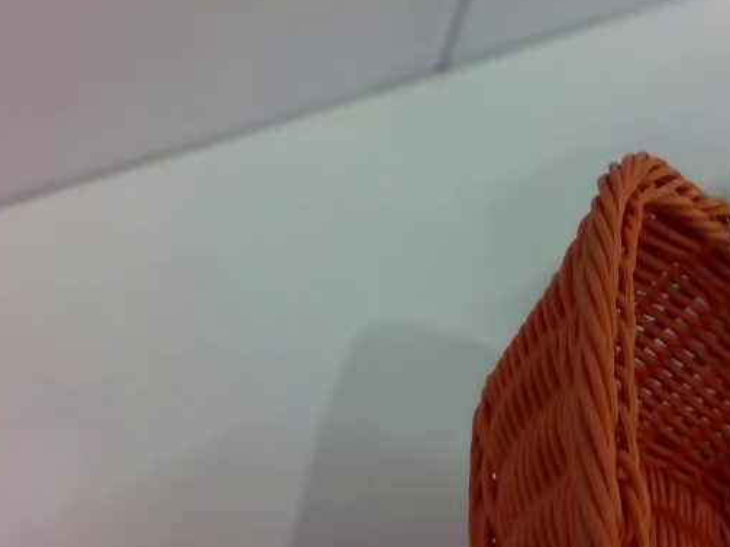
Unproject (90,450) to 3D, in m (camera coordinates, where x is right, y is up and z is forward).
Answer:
(-0.120, -0.078, 0.389)

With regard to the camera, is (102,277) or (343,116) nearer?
(102,277)

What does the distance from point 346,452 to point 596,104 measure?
1.094 feet

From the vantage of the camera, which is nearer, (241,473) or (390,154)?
(241,473)

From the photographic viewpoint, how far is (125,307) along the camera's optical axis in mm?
439

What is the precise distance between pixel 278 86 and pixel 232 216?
84 mm

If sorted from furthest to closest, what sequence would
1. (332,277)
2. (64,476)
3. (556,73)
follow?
(556,73)
(332,277)
(64,476)

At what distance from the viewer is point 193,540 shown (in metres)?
0.374

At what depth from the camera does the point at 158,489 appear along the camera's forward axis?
385 mm

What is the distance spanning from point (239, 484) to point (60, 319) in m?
0.121

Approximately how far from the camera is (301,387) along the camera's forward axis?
429mm

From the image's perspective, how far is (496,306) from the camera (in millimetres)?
483

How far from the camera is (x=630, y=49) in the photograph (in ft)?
2.175

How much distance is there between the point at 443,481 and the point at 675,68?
40.0 cm

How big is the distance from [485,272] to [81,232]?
219 millimetres

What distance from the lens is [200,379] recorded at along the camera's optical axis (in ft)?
1.384

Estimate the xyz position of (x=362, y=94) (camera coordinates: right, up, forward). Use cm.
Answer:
(-0.1, 11.6, 56.9)

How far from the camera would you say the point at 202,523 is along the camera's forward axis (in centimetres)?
38.0

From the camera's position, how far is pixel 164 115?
475 millimetres

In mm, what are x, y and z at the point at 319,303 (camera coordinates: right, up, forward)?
(-24, -16, 463)

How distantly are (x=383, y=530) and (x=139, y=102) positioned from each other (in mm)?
246

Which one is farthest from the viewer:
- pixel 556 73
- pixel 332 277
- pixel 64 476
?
pixel 556 73

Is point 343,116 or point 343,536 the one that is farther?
point 343,116
